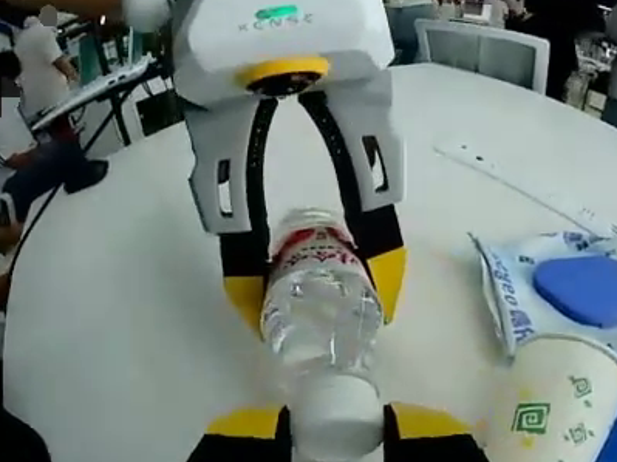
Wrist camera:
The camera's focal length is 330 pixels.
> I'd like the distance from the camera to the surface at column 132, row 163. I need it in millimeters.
507 mm.
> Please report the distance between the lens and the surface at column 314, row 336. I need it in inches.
4.8 in.
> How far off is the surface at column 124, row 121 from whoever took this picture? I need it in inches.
60.9 in.
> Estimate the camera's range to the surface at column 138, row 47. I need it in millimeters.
576 mm.
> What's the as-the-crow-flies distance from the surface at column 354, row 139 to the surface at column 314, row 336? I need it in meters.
0.084 m.
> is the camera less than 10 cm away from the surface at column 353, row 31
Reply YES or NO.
YES.
